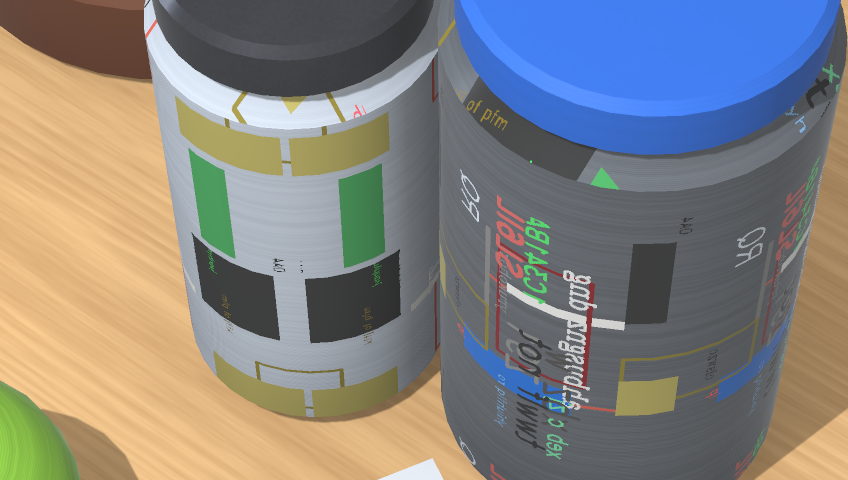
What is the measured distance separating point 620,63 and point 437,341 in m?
0.15

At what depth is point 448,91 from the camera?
1.497 ft

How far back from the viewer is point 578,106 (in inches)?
16.80

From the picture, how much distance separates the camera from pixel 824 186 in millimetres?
602

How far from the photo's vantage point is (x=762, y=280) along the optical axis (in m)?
0.48

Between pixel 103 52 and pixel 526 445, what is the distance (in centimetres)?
16.5

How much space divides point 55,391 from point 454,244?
0.13 m

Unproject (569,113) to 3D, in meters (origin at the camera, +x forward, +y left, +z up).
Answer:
(0.429, -0.026, 0.022)

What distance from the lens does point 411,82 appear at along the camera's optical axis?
1.562ft

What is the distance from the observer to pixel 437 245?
53.4 cm

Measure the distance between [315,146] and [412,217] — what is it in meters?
0.04

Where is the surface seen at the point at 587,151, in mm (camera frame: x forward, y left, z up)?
(438, -30, 16)

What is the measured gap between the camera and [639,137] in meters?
0.43

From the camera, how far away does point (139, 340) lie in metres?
0.58

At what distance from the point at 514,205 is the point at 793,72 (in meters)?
0.06

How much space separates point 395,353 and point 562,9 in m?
0.13

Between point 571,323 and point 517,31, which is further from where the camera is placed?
point 571,323

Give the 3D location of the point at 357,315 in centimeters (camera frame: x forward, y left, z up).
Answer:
(52.7, 1.4, -1.6)

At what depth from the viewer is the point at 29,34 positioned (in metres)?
0.62

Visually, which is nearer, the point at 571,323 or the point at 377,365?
the point at 571,323

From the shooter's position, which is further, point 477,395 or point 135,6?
point 135,6

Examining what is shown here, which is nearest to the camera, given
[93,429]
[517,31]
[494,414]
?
[517,31]

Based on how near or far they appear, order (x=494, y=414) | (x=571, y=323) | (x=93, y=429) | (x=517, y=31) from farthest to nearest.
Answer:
(x=93, y=429) > (x=494, y=414) > (x=571, y=323) > (x=517, y=31)
